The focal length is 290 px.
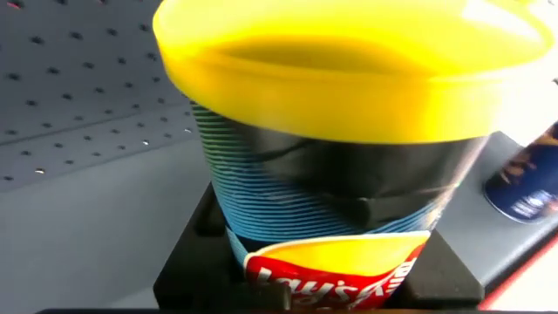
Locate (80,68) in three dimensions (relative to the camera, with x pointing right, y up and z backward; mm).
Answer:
(-161, 79, -234)

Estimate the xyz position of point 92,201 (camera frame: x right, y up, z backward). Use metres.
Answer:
(-0.173, -0.034, -0.269)

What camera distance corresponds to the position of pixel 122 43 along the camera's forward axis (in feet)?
0.78

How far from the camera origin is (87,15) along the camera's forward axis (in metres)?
0.21

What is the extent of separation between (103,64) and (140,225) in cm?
14.4

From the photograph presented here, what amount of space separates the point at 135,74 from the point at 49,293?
18.9 cm

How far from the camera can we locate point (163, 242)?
0.25 metres

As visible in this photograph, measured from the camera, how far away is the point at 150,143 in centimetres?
31.2

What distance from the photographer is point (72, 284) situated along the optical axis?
0.724ft

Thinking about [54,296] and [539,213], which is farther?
[539,213]

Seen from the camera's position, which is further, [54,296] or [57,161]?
[57,161]

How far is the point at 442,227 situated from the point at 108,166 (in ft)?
1.14

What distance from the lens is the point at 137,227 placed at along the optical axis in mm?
257

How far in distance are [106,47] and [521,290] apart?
41.7cm

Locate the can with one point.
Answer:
(350, 174)

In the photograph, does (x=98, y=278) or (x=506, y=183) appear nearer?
(x=98, y=278)

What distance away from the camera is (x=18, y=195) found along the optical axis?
0.26m

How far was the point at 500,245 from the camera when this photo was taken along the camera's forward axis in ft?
0.91
